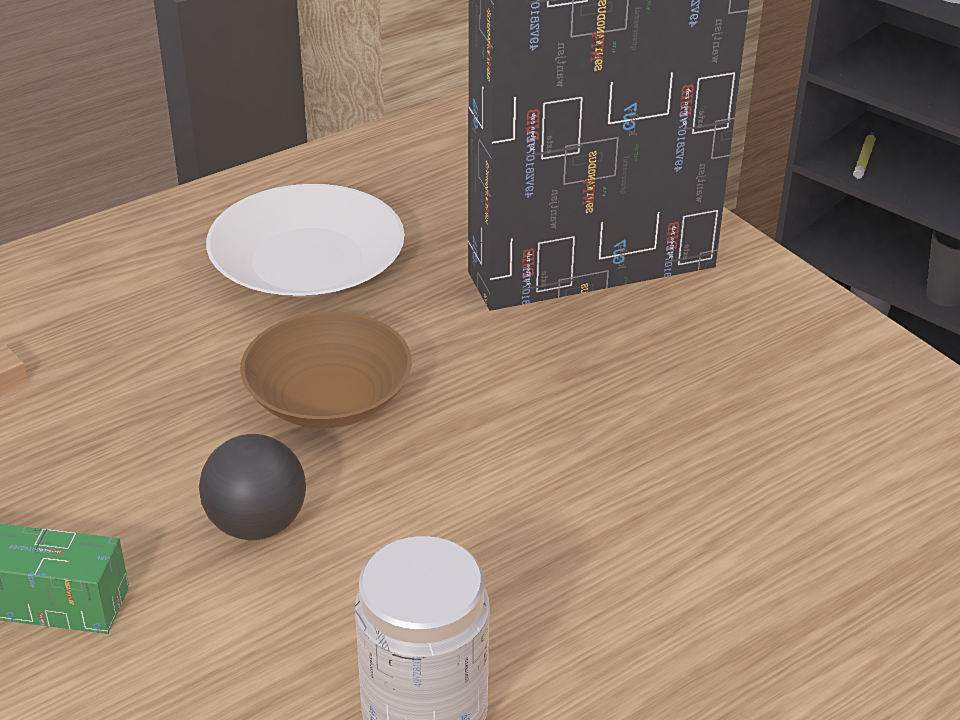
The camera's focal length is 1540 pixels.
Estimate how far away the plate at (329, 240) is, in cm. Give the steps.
Physical size ≈ 15.3 cm
Edges: (206, 240), (403, 240)
Size in pixels = 403 − 206 = 197 px
Distance = focal length × physical size ÷ size in pixels = 1540 × 15.3 ÷ 197 = 119.6 cm
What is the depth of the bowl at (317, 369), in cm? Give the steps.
Physical size ≈ 11.8 cm
Edges: (240, 369), (410, 369)
Size in pixels = 410 − 240 = 170 px
Distance = focal length × physical size ÷ size in pixels = 1540 × 11.8 ÷ 170 = 106.9 cm
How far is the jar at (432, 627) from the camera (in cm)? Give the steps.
Physical size ≈ 6.9 cm
Edges: (356, 627), (488, 627)
Size in pixels = 488 − 356 = 132 px
Distance = focal length × physical size ÷ size in pixels = 1540 × 6.9 ÷ 132 = 80.5 cm
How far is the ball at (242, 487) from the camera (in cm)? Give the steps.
Physical size ≈ 6.5 cm
Edges: (199, 487), (305, 487)
Size in pixels = 305 − 199 = 106 px
Distance = focal length × physical size ÷ size in pixels = 1540 × 6.5 ÷ 106 = 94.4 cm
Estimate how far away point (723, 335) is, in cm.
114.6
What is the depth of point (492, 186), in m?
1.096
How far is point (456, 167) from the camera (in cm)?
132.7
